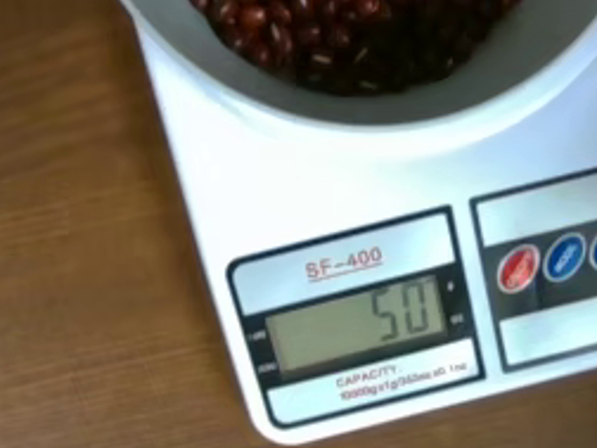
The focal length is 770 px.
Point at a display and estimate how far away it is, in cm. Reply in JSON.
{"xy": [389, 316], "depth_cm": 23.2}
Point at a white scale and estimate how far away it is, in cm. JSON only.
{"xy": [437, 280], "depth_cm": 23.0}
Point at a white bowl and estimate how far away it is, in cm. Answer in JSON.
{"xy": [543, 46], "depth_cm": 16.6}
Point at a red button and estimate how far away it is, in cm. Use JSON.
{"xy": [522, 264], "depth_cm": 23.1}
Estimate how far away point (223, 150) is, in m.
0.216
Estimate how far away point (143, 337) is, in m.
0.247
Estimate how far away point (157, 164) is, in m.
0.239
